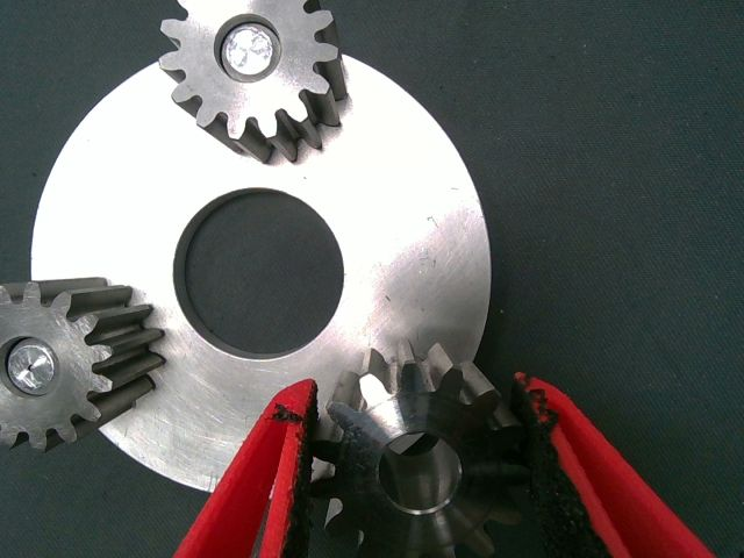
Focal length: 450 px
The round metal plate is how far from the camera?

0.131 metres

